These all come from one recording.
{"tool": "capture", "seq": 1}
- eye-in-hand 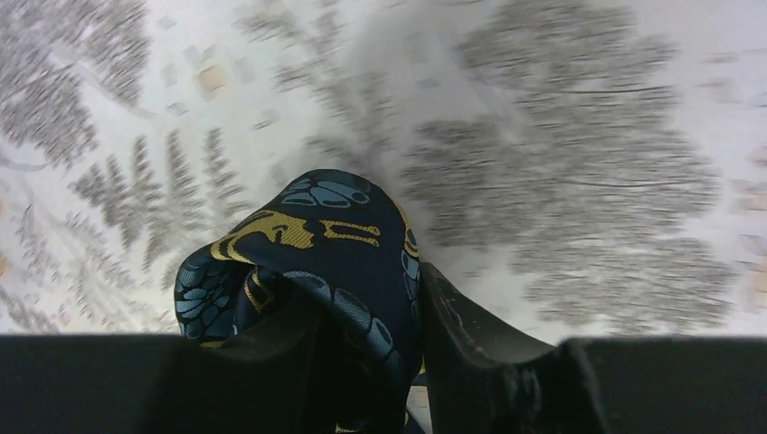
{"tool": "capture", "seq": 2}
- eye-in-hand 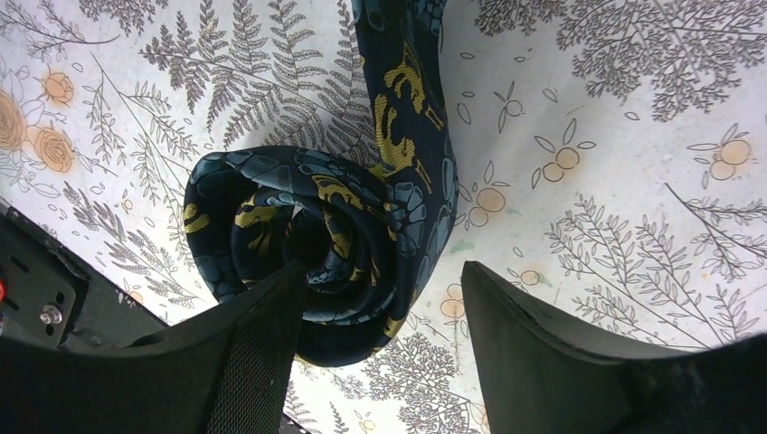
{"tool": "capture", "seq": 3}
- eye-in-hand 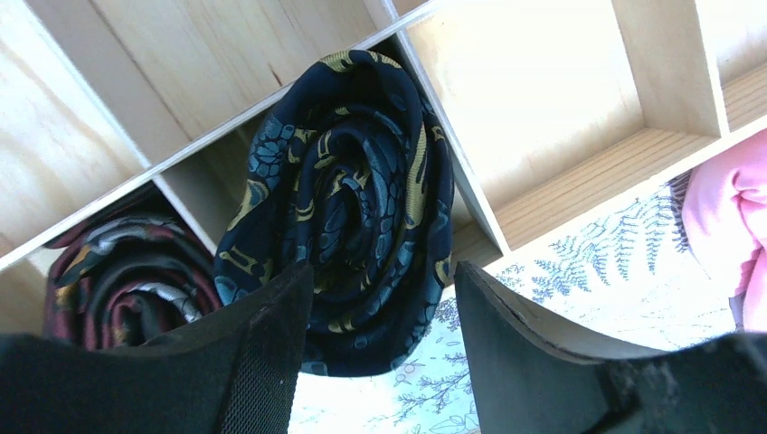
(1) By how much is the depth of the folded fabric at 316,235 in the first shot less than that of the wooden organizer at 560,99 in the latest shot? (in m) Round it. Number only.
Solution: 0.10
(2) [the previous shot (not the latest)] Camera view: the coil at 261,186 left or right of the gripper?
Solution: left
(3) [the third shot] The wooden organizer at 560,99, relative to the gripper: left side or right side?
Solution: right
